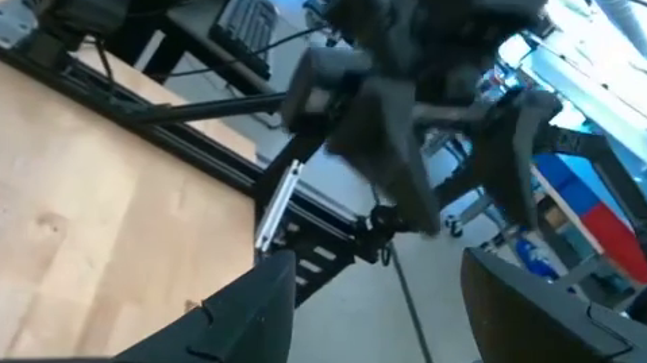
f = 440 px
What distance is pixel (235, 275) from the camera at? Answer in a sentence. Pixel (235, 275) is at a depth of 58.9 centimetres.
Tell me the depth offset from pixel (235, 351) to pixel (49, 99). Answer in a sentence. The depth offset of pixel (49, 99) relative to pixel (235, 351) is 51.3 centimetres.
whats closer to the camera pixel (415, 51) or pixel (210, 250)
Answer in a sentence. Checking pixel (415, 51) against pixel (210, 250), the one with less depth is pixel (415, 51).
